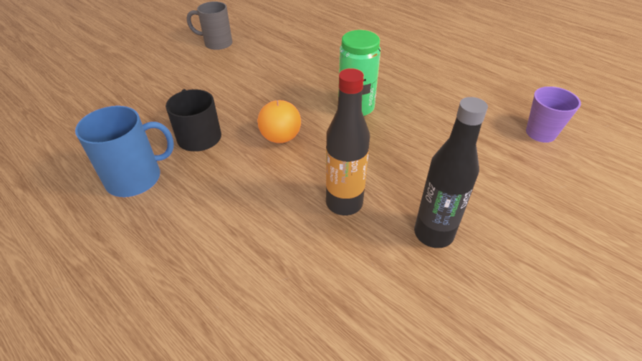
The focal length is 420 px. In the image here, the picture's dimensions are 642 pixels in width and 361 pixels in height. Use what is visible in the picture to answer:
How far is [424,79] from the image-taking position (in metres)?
0.921

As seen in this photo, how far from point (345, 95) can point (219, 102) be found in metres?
0.426

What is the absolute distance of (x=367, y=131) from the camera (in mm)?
565

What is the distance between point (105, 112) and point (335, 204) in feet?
1.277

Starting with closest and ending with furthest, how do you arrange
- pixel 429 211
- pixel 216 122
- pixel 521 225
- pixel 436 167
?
pixel 436 167
pixel 429 211
pixel 521 225
pixel 216 122

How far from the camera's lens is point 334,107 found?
2.793 ft

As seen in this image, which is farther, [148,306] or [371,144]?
[371,144]

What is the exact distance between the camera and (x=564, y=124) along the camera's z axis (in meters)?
0.740

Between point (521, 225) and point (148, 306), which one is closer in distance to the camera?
point (148, 306)

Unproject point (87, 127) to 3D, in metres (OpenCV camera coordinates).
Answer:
(-0.361, -0.081, 0.653)

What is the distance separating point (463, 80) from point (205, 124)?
1.820 ft

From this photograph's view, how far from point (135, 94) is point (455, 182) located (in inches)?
27.15

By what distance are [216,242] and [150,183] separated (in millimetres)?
169

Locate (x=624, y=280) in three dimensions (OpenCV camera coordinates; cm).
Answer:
(41.3, 13.6, 57.6)

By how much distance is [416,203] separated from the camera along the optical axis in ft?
2.212

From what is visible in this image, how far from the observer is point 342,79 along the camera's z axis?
0.505 metres

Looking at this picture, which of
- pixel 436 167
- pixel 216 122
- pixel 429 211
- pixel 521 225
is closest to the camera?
pixel 436 167

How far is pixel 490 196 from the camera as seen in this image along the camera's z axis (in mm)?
683

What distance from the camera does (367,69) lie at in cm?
75.0

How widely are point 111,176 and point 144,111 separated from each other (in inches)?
9.31

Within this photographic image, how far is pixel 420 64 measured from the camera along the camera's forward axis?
3.161 feet

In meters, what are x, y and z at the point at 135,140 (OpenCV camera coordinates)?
(-0.278, -0.060, 0.635)
